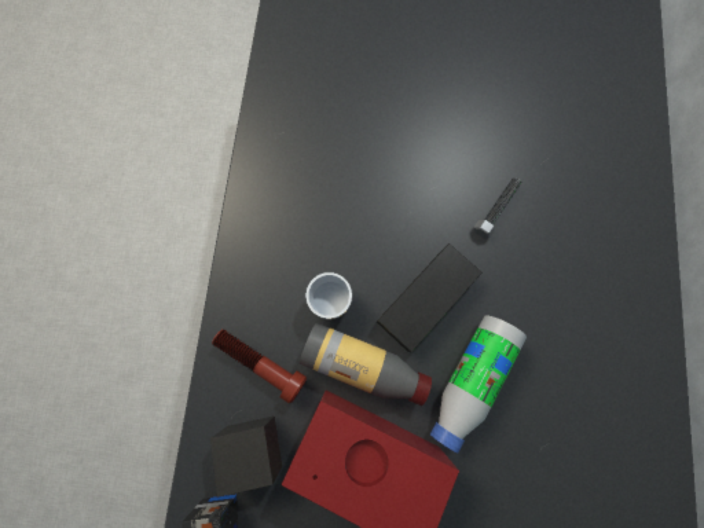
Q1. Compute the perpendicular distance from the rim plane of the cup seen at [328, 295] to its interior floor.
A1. 0.03 meters.

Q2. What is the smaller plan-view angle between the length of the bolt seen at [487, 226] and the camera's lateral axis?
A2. 54°.

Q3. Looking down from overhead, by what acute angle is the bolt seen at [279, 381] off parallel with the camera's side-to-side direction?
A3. 32°.

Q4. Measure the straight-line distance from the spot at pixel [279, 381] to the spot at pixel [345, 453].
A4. 0.10 meters.

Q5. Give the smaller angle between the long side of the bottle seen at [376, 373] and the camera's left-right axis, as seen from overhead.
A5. 22°.

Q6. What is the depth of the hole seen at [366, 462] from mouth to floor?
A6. 0.01 meters.

